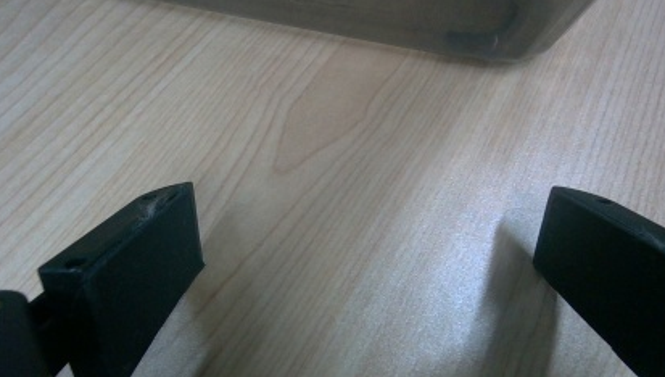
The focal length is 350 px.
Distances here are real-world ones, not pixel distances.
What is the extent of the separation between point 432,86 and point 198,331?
0.106 metres

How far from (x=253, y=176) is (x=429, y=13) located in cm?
9.2

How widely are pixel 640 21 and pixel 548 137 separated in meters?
0.073

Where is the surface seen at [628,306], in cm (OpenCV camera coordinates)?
(5.5, 2.2, 6.4)

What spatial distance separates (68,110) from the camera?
0.117 meters

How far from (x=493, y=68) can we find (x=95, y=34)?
148 mm

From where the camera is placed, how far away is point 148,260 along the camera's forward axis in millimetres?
68

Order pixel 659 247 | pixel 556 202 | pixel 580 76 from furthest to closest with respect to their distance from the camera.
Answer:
pixel 580 76, pixel 556 202, pixel 659 247

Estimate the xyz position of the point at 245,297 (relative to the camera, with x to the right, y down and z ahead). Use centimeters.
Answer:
(-2.3, 2.9, 9.5)

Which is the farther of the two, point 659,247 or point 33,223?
point 33,223

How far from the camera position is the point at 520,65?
0.127 meters

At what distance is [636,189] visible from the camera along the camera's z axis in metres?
0.108

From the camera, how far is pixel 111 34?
0.429 feet

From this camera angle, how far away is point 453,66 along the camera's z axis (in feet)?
0.414

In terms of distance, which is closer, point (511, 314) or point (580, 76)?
point (511, 314)

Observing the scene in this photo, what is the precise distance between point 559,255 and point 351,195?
5.5 centimetres

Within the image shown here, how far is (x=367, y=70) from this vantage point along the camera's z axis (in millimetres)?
125

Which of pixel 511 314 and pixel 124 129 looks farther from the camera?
pixel 124 129

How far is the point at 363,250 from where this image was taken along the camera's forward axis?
3.93 inches

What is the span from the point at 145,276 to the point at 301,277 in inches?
1.62

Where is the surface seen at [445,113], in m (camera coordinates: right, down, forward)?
(0.038, -0.025, 0.118)

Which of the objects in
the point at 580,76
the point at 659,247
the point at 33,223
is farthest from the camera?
the point at 580,76

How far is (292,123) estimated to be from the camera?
0.381 feet
